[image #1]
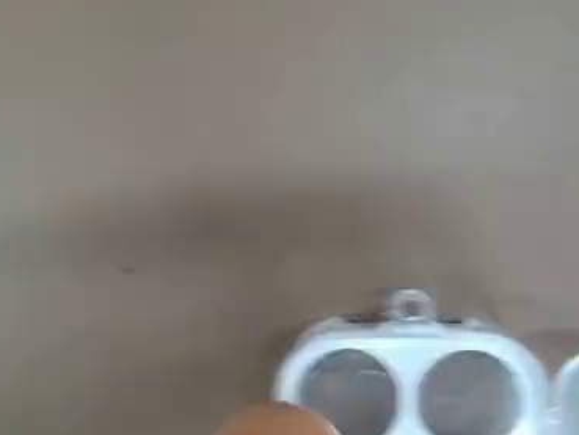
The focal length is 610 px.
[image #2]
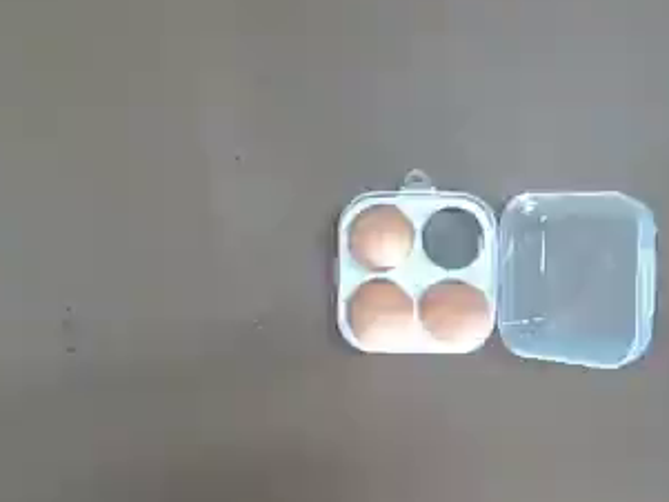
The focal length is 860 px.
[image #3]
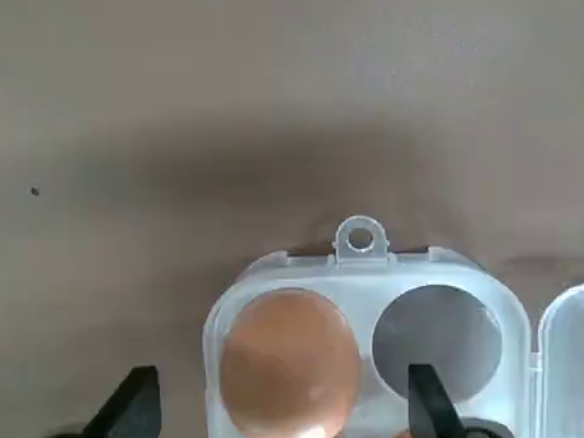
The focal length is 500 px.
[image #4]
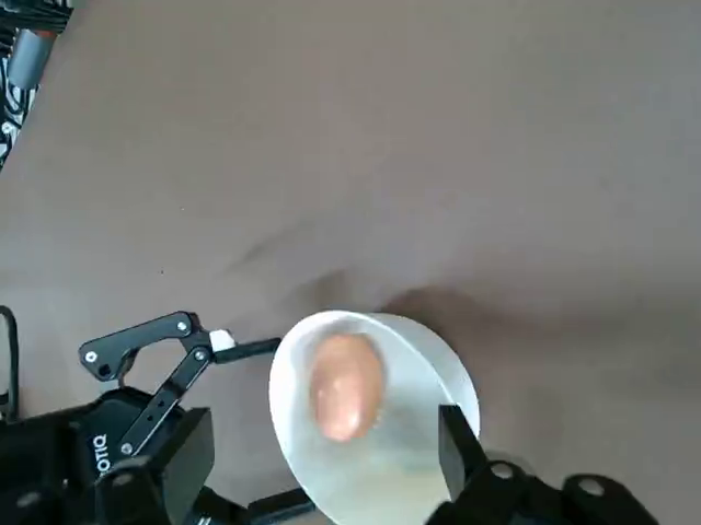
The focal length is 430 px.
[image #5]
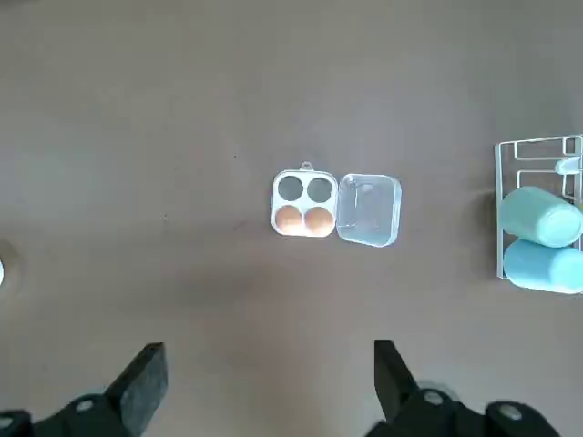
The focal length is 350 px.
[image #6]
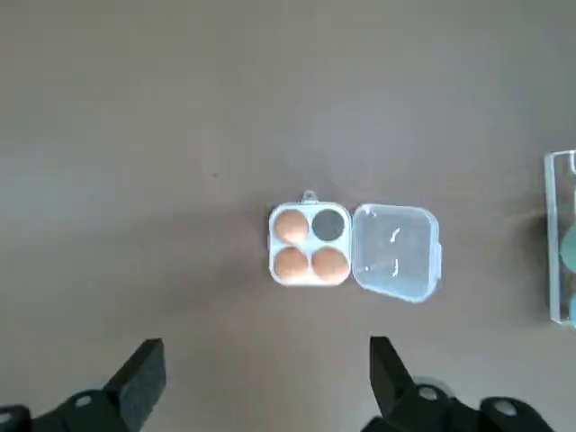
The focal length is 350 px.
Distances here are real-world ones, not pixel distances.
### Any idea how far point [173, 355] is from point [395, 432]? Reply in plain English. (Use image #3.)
About 84mm, straight-line.

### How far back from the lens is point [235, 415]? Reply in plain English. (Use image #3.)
That's 139mm.

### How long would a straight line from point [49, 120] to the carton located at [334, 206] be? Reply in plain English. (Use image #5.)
About 488mm, straight-line.

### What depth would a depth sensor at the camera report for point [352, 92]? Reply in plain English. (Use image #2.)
The camera is 582mm from point [352, 92].

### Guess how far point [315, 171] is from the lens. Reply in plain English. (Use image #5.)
Close to 555mm.

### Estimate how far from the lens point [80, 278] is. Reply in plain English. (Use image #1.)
Around 263mm.

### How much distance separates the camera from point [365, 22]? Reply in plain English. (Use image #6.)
The depth is 432mm.

